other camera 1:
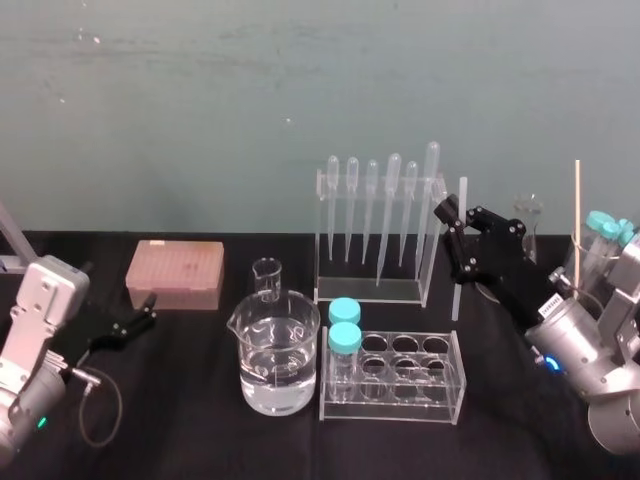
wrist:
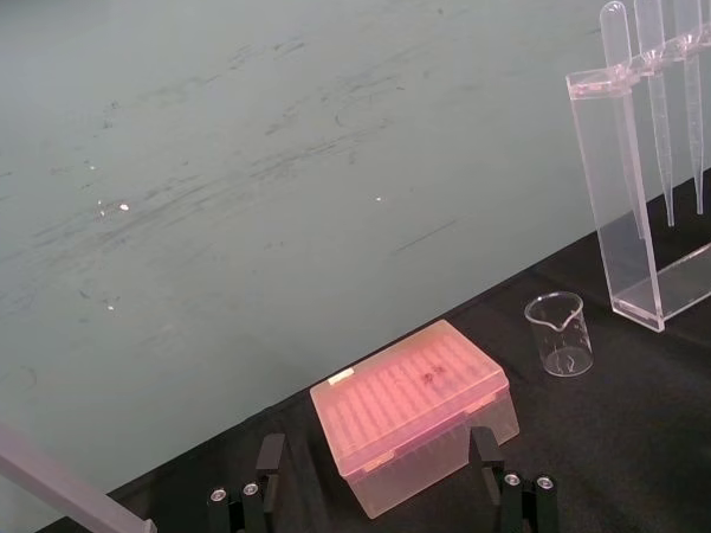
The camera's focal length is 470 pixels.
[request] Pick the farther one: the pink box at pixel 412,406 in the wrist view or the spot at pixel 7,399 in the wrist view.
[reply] spot at pixel 7,399 in the wrist view
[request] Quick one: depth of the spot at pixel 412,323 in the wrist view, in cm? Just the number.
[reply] 75.7
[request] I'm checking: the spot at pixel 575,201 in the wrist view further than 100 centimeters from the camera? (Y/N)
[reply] N
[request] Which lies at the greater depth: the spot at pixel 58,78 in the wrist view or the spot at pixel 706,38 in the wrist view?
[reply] spot at pixel 58,78 in the wrist view
